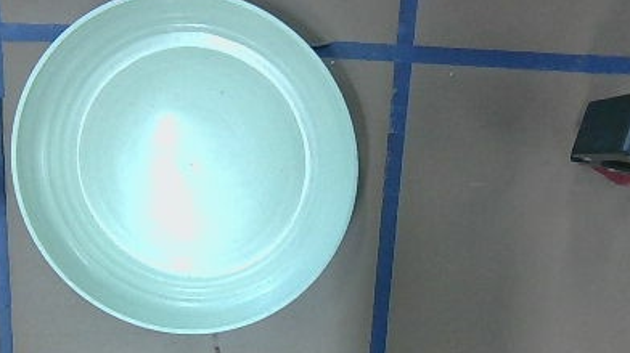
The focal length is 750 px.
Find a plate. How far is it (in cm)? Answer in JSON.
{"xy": [184, 143], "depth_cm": 44.1}
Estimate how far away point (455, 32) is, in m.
0.429
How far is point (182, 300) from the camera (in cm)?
45.7
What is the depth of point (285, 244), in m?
0.450
